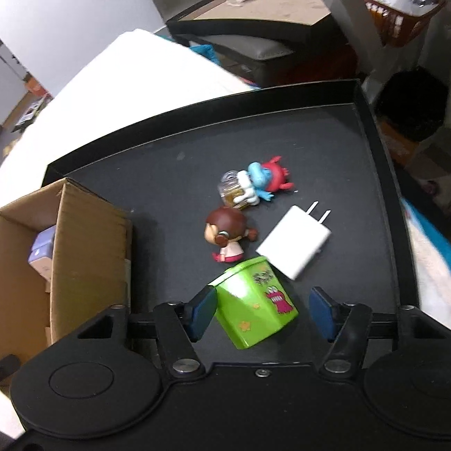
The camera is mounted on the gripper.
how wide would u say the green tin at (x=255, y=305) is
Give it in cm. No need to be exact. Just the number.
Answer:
5
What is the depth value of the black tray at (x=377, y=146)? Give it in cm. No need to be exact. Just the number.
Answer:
19
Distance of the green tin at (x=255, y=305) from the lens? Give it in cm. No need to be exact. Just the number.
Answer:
15
